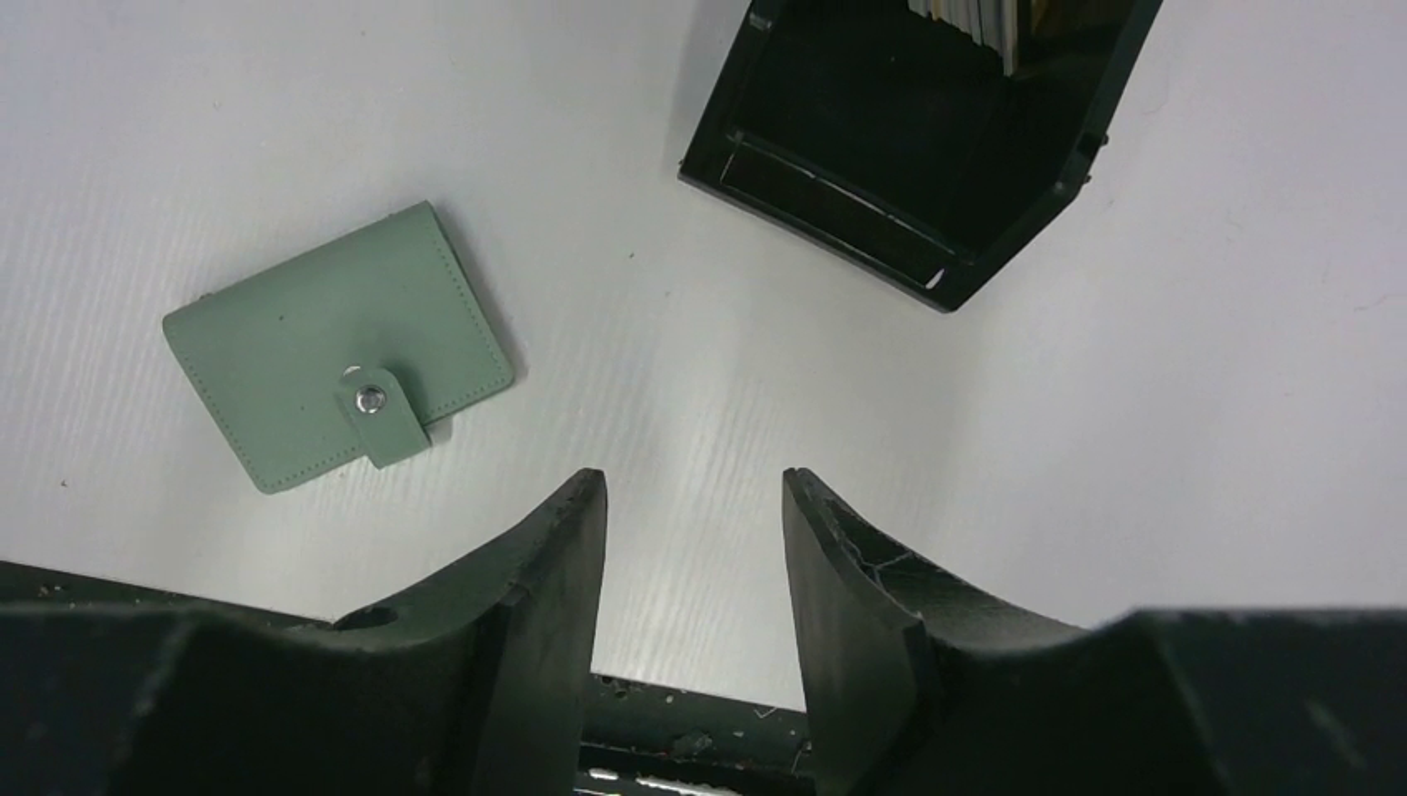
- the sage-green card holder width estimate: 10.3 centimeters
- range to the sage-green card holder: 26.2 centimeters
